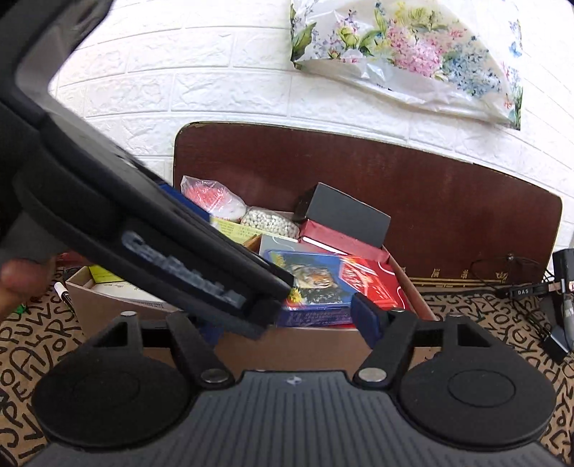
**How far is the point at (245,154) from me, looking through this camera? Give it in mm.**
roughly 389 millimetres

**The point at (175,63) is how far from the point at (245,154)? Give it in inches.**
roughly 8.2 inches

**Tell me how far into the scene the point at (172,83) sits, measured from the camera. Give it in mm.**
roughly 357 millimetres

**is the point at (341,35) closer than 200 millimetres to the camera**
no

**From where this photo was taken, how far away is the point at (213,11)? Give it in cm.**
roughly 31.6 centimetres

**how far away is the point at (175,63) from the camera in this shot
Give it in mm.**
roughly 345 millimetres

